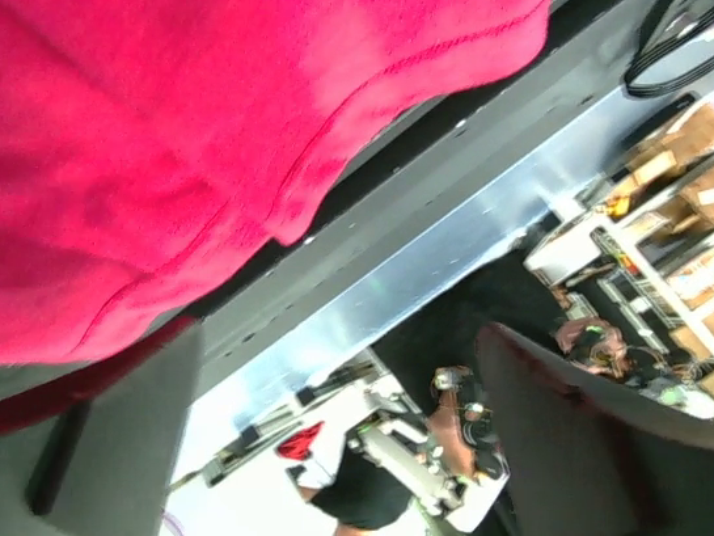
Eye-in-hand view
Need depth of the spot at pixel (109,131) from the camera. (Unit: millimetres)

Its depth is about 99 mm.

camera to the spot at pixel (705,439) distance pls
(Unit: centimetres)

It's 6.7 cm away.

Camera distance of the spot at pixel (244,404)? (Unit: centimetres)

It's roughly 54.2 cm from the lens.

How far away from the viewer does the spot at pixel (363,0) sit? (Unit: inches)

Approximately 4.2 in.

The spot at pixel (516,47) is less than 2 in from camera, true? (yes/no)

no

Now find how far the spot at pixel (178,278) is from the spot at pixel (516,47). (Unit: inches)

Straight line: 4.5 in.

